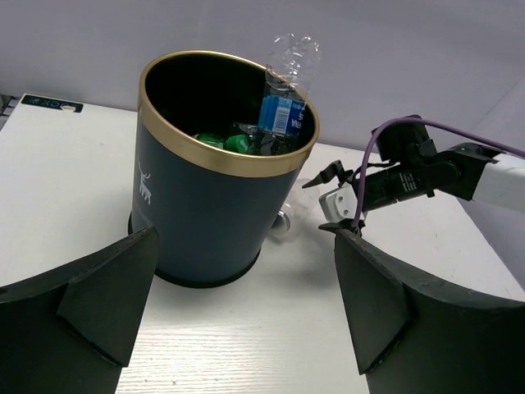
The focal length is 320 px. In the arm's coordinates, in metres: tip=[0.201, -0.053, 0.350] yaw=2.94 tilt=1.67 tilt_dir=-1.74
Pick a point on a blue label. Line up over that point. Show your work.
Blue label: at (285, 103)
Spot straight below the gripper: below the image
Error right in the image ≈ 0.064 m
Error up in the image ≈ 0.276 m
Image right, in the arm's axes = (cos(yaw), sin(yaw)) = (cos(2.94), sin(2.94)) = (-0.980, 0.200)
Image up, in the arm's axes = (-sin(yaw), cos(yaw)) = (-0.200, -0.980)
Move = error right × image right + error up × image up = 0.064 × (-0.980, 0.200) + 0.276 × (-0.200, -0.980) = (-0.118, -0.258) m
Goal = tip + move = (0.201, -0.053) + (-0.118, -0.258) = (0.083, -0.311) m
Length of the move = √((-0.118)² + (-0.258)²) = 0.284 m
Already lined up (within 0.02 m)? 0.284 ≥ 0.02, so no
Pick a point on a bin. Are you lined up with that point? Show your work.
Bin: at (206, 213)
Spot straight below the gripper: below the image
Error right in the image ≈ -0.001 m
Error up in the image ≈ 0.159 m
Image right, in the arm's axes = (cos(yaw), sin(yaw)) = (cos(2.94), sin(2.94)) = (-0.980, 0.200)
Image up, in the arm's axes = (-sin(yaw), cos(yaw)) = (-0.200, -0.980)
Move = error right × image right + error up × image up = -0.001 × (-0.980, 0.200) + 0.159 × (-0.200, -0.980) = (-0.031, -0.156) m
Goal = tip + move = (0.201, -0.053) + (-0.031, -0.156) = (0.170, -0.209) m
Length of the move = √((-0.031)² + (-0.156)²) = 0.159 m
Lined up (within 0.02 m)? 0.159 ≥ 0.02, so no
